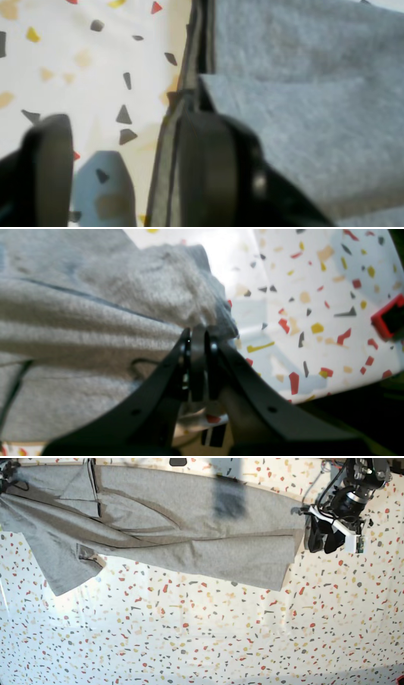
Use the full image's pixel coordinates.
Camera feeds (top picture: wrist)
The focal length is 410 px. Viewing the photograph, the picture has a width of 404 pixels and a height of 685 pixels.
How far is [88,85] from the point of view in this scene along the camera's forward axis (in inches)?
7.12

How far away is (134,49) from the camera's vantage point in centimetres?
19.7

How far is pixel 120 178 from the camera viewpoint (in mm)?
166

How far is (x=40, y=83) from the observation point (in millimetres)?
174

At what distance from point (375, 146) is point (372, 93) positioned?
0.030m

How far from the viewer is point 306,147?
0.169 m

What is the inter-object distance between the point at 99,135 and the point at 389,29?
0.503 feet

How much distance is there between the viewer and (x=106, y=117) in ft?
0.578

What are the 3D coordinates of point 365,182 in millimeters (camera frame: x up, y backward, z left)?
(-29, -175, -65)

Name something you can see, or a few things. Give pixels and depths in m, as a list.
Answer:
- cloth [403, 123]: 0.196 m

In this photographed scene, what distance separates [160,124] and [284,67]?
6.3cm

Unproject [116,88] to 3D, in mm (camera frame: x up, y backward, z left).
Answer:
(11, -184, 39)

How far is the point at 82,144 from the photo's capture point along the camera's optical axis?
0.167m

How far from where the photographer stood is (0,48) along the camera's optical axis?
17.6cm

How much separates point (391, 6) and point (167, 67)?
0.462ft
